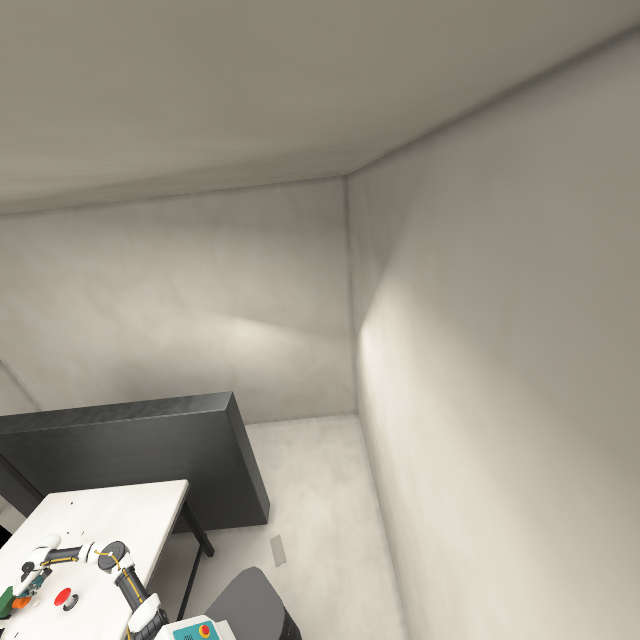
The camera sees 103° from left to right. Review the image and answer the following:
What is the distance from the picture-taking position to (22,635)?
106.8 centimetres

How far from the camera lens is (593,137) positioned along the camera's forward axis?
10.06 inches

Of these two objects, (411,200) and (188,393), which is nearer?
(411,200)

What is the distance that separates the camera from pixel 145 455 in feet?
5.277

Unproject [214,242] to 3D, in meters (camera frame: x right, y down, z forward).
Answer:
(-0.845, -0.620, 2.039)

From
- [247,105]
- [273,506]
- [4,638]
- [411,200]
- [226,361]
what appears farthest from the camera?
[226,361]

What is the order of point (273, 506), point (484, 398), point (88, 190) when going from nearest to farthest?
1. point (484, 398)
2. point (88, 190)
3. point (273, 506)

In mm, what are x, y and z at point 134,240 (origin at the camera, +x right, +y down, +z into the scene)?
(-1463, -627, 2009)

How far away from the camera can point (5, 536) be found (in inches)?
63.01

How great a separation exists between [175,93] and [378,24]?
0.186 metres

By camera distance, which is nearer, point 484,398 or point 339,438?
point 484,398

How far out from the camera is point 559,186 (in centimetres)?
29.5

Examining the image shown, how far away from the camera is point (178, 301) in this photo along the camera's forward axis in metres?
2.248

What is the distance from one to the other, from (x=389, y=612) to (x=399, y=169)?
93.24 inches

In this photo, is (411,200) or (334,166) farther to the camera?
(334,166)

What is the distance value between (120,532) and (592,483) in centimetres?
200.9

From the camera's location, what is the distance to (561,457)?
13.07 inches

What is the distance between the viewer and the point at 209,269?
2.133 m

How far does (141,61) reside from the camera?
0.180 metres

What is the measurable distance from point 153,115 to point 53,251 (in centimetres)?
261.5

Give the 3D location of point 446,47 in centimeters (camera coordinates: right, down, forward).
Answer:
(10.4, -22.4, 21.0)

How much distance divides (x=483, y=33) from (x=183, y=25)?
0.216 m

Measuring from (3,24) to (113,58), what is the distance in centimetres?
5.2
